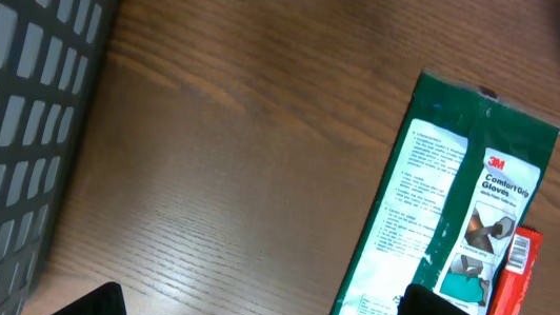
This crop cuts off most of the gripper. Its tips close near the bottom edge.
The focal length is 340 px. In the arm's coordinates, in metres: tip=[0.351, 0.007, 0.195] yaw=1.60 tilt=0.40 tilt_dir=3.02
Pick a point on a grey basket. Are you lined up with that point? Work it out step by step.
Grey basket: at (15, 43)
Going straight down, the gripper lands at: (243, 205)
Gap right in the picture ≈ -0.107 m
Gap up in the picture ≈ 0.091 m
Picture right, in the arm's axes = (cos(yaw), sin(yaw)) = (cos(1.60), sin(1.60)) = (-0.029, 1.000)
Picture up, in the arm's axes = (-sin(yaw), cos(yaw)) = (-1.000, -0.029)
Move = gap right * picture right + gap up * picture up = -0.107 * (-0.029, 1.000) + 0.091 * (-1.000, -0.029) = (-0.088, -0.110) m
Target = tip + move = (0.351, 0.007) + (-0.088, -0.110) = (0.263, -0.103) m
Length of the move = sqrt((-0.088)^2 + (-0.110)^2) = 0.141 m
Lined up (within 0.02 m)? 0.141 >= 0.02, so no
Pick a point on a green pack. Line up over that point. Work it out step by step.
Green pack: at (473, 149)
Going straight down, the gripper lands at: (243, 205)
Gap right in the picture ≈ 0.196 m
Gap up in the picture ≈ 0.050 m
Picture right, in the arm's axes = (cos(yaw), sin(yaw)) = (cos(1.60), sin(1.60)) = (-0.029, 1.000)
Picture up, in the arm's axes = (-sin(yaw), cos(yaw)) = (-1.000, -0.029)
Move = gap right * picture right + gap up * picture up = 0.196 * (-0.029, 1.000) + 0.050 * (-1.000, -0.029) = (-0.056, 0.195) m
Target = tip + move = (0.351, 0.007) + (-0.056, 0.195) = (0.295, 0.202) m
Length of the move = sqrt((-0.056)^2 + 0.195^2) = 0.203 m
Lined up before moving (within 0.02 m)? 0.203 >= 0.02, so no
